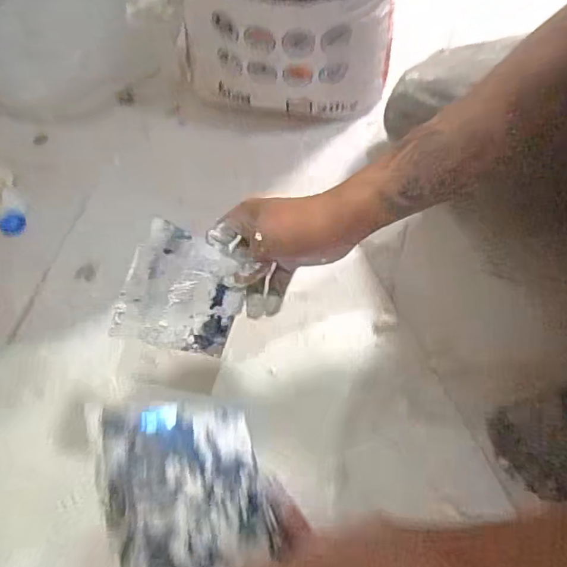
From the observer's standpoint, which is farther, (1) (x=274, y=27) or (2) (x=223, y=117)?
(2) (x=223, y=117)

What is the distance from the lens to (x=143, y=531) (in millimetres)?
282

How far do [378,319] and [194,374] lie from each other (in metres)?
0.205

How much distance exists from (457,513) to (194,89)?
609mm

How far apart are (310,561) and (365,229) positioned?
22.7 centimetres

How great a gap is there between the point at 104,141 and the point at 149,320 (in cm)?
36.1

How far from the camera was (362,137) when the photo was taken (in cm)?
62.7

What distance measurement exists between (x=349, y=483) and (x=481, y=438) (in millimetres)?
138

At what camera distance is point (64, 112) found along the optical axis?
2.190 ft

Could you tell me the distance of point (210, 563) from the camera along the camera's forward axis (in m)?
0.282

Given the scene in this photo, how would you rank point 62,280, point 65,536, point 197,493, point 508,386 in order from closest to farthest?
1. point 197,493
2. point 65,536
3. point 508,386
4. point 62,280

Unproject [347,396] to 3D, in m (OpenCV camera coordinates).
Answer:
(0.066, 0.115, 0.486)

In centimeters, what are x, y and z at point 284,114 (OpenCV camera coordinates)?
(0.1, -22.9, 64.4)

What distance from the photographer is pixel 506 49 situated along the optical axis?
1.526 feet

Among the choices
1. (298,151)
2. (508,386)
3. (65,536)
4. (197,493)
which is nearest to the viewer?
(197,493)

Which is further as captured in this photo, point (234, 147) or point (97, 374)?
point (234, 147)

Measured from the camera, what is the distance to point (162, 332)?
0.403 meters

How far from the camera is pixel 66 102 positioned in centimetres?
66.8

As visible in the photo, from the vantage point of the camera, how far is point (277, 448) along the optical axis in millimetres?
456

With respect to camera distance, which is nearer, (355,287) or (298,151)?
(355,287)

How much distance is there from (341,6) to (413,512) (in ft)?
1.627

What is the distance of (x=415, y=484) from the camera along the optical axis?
0.453 meters

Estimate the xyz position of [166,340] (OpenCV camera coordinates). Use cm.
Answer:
(-10.0, 4.9, 40.3)
